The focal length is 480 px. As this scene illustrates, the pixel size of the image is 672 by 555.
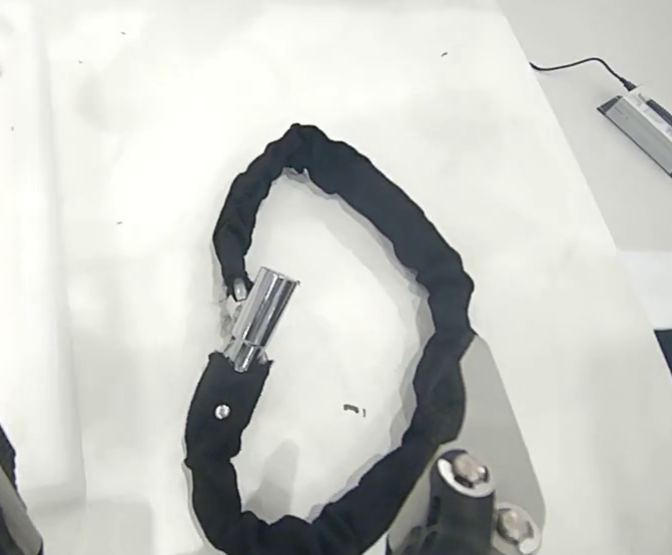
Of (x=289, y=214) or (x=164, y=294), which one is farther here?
(x=289, y=214)

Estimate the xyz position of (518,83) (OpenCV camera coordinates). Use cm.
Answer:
(14.7, -15.9, 44.9)

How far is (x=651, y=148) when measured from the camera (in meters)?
1.589

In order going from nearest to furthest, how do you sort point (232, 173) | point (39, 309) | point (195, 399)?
point (39, 309) < point (195, 399) < point (232, 173)

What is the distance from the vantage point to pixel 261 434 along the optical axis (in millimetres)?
233

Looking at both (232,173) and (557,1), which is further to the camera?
(557,1)

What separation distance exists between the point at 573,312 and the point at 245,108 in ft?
0.824

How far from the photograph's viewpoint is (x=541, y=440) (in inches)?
11.24

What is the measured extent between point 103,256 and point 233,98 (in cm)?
15.9

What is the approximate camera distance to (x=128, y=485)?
200 mm

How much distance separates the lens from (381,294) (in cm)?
29.9

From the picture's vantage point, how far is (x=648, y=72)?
185.8 centimetres

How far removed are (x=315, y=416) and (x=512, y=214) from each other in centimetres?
20.7

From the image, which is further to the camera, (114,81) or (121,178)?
(114,81)

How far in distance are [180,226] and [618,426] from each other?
0.904ft

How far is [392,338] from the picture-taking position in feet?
0.937

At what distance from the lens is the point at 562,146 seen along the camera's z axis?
424 mm

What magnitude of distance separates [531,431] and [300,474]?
5.24 inches

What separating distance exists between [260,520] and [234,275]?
0.120 meters

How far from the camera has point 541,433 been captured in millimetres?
287

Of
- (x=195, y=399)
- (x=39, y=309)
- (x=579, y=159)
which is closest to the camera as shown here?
(x=39, y=309)

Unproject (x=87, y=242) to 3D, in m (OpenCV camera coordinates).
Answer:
(-0.139, -0.021, 0.251)

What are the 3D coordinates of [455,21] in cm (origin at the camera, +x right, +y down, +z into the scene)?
(10.3, -22.5, 47.1)
